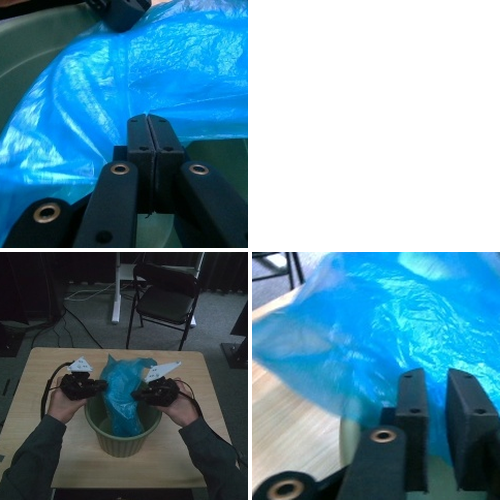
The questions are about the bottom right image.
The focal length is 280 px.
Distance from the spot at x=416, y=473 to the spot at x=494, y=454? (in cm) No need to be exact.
~2 cm
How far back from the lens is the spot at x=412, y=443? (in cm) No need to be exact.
~8 cm
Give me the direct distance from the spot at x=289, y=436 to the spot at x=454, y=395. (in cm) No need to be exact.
~27 cm
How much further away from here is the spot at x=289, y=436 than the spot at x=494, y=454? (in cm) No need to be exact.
~26 cm
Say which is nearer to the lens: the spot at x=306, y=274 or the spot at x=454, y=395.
the spot at x=454, y=395
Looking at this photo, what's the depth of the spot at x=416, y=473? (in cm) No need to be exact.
~8 cm
